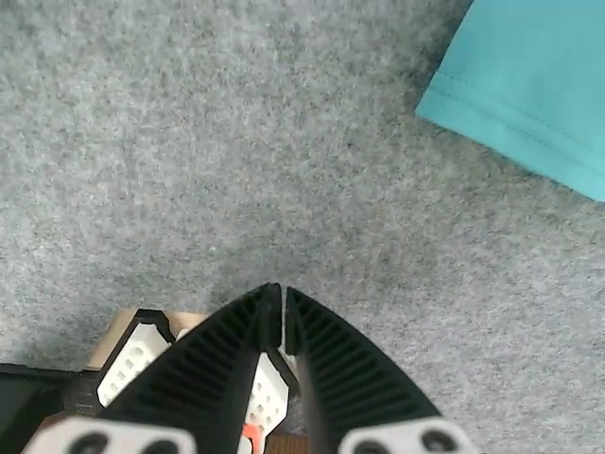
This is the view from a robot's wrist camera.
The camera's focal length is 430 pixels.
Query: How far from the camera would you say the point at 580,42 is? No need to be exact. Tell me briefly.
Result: 6 inches, roughly.
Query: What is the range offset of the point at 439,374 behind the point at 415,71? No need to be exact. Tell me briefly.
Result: 3 inches.
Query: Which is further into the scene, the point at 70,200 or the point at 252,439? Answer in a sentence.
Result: It would be the point at 252,439.
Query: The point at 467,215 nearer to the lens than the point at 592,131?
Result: No.
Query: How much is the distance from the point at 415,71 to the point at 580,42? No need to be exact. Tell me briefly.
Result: approx 2 inches
